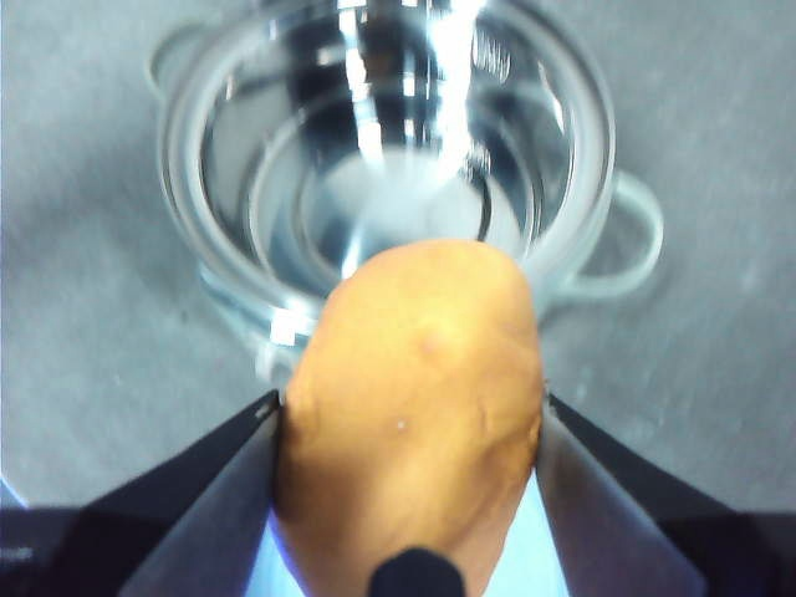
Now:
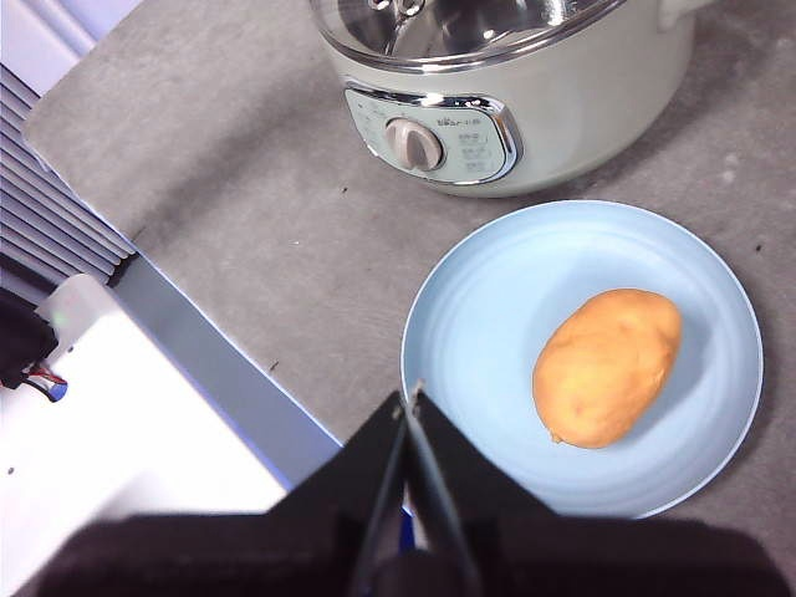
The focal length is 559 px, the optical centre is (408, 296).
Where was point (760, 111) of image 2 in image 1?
[614, 323]
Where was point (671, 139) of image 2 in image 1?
hidden
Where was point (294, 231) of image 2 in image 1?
[115, 364]
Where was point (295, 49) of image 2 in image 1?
[131, 93]
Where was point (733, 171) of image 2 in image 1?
[582, 385]
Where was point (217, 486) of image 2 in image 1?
out of view
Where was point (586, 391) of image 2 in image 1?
out of view
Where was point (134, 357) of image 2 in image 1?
out of view
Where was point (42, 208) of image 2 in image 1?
out of view
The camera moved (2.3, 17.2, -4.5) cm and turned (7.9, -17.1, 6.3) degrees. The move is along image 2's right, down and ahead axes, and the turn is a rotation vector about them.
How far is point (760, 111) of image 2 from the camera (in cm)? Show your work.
In image 1: (614, 323)
Lens distortion: small
Corrected for the turn = (614, 323) rotated by (-7.9, 17.1, -6.3) degrees = (846, 376)
Shift in y = 376 - 111 = 265 px
Pixels from centre = 376 - 296 = 80 px
Depth = (focal length * move down - pixels from centre * move ahead) / shift = (559 * 17.2 - 80 * (-4.5)) / 265 = (9614.8 - (-360)) / 265 = 9974.8 / 265 = 37.6 cm
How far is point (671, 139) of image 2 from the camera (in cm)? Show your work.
In image 1: hidden, so can't triangulate
Estimated depth ≈ 39.1 cm
